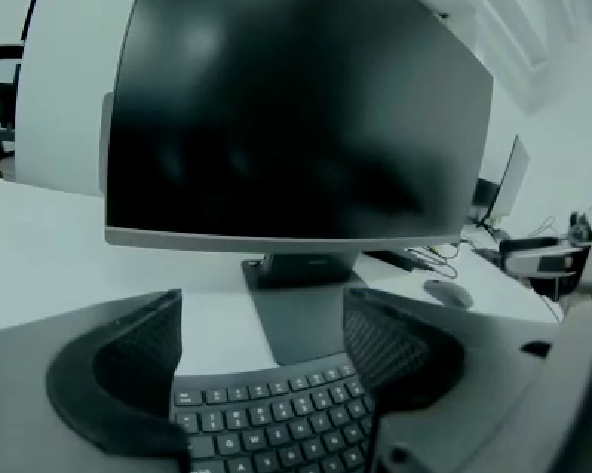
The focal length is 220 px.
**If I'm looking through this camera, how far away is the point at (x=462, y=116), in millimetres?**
274 millimetres

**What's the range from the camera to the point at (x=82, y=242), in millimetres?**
292 millimetres

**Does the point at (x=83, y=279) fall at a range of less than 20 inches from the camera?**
yes

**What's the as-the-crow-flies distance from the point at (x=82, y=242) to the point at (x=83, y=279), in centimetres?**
10.2 centimetres

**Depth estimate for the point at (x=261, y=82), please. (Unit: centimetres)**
14.9 centimetres

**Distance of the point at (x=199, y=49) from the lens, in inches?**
4.7 inches

